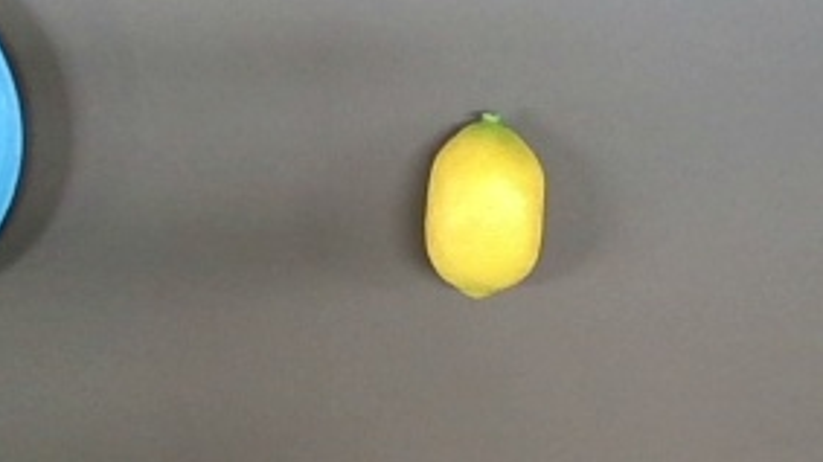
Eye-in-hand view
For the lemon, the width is 2.3 in.
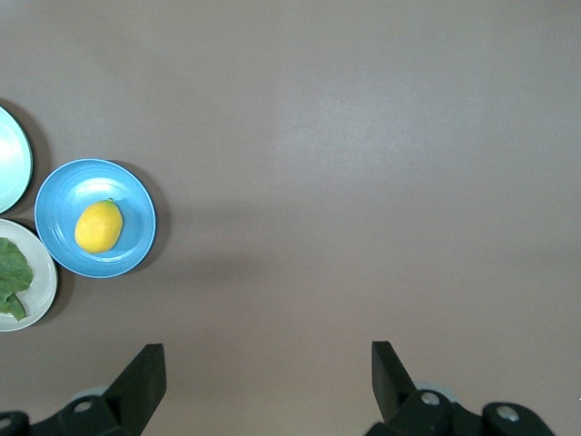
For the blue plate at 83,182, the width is 7.7 in.
